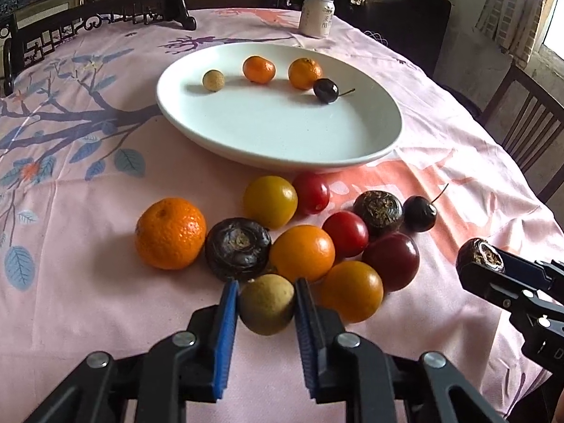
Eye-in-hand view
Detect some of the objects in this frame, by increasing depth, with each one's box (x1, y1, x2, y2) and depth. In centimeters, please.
- yellow tomato: [320, 260, 384, 323], 14.4 cm
- yellow tomato: [269, 225, 335, 283], 15.6 cm
- dark cherry: [204, 218, 272, 281], 16.5 cm
- red cherry tomato: [322, 211, 369, 258], 17.5 cm
- yellow tomato: [243, 176, 298, 229], 17.8 cm
- dark cherry: [353, 190, 403, 238], 19.3 cm
- red cherry tomato: [292, 172, 330, 215], 19.5 cm
- dark cherry: [403, 196, 437, 232], 20.0 cm
- white plate: [157, 43, 402, 171], 28.7 cm
- dark cherry: [313, 78, 339, 104], 29.2 cm

